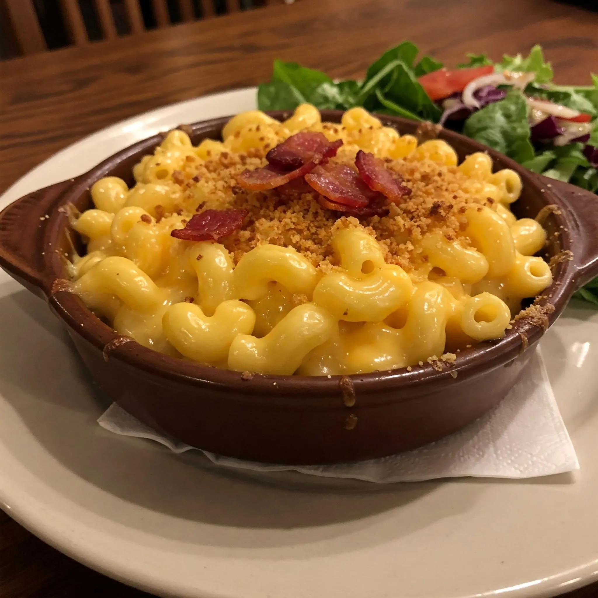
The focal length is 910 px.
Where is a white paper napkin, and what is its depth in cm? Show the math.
Position in the image: (456, 454)
Endpoints: (101, 426), (567, 436)
Span in the image = sqrt((567 - 101)^2 + (436 - 426)^2) = 466 px
Physical span: about 14.0 cm
Distance from the camera = focal length * physical span / span in the image = 910 * 14.0 / 466 = 27.3 cm
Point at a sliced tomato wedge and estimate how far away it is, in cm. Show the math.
Position in the image: (451, 81)
Endpoints: (423, 88), (493, 69)
Span in the image = sqrt((493 - 423)^2 + (88 - 69)^2) = 73 px
Physical span: about 3.3 cm
Distance from the camera = focal length * physical span / span in the image = 910 * 3.3 / 73 = 41.1 cm
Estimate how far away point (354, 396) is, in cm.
24.5
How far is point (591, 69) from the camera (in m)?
0.48
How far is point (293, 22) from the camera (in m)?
0.53
